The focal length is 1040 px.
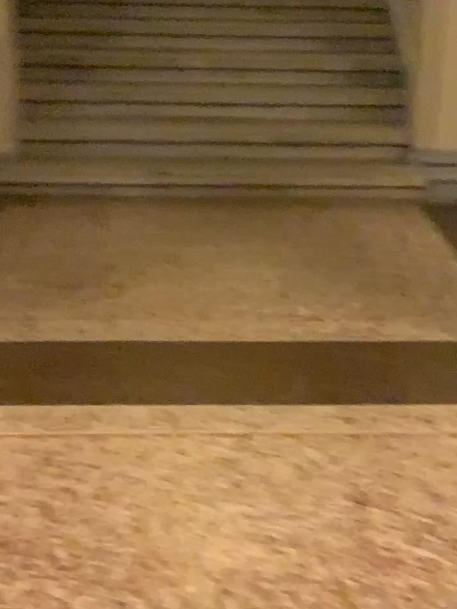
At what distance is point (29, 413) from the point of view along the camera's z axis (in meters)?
3.05

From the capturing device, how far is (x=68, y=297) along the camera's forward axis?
13.0 ft

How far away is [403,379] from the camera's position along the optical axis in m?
3.29

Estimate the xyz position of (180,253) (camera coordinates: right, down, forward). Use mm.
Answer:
(-209, -220, 4491)

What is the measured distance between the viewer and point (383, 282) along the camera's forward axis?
4117mm

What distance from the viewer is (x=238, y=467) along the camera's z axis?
278cm

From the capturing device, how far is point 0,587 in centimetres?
227

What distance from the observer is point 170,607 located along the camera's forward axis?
2211mm

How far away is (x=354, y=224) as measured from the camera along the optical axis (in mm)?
4875

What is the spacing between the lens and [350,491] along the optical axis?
2.67m
